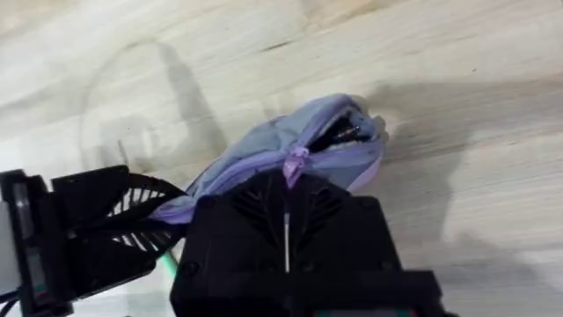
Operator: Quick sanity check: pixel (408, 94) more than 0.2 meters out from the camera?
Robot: Yes
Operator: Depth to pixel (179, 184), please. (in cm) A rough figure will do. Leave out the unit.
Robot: 36
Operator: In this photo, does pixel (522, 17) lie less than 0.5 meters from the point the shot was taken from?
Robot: Yes
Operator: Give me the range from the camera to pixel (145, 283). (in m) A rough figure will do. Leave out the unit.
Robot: 0.38
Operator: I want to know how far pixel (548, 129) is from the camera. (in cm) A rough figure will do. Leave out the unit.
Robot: 25
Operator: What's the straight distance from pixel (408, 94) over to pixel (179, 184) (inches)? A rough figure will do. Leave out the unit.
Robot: 10
